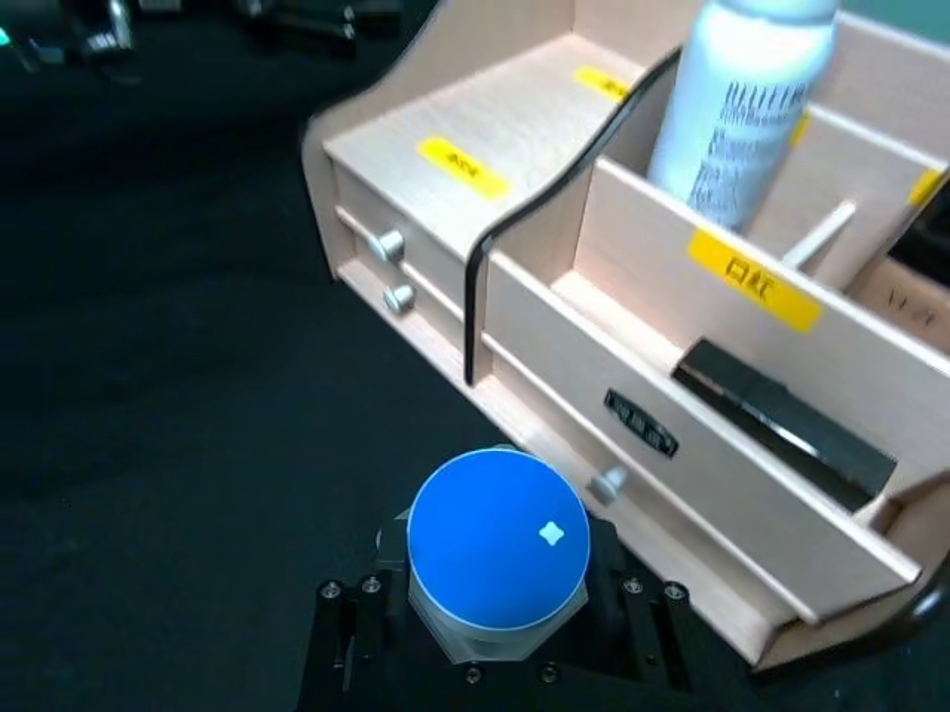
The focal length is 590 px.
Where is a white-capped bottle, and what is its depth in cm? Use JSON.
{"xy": [757, 55], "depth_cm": 17.2}
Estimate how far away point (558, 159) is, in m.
0.263
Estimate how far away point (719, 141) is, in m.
0.195
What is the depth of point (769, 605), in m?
0.209
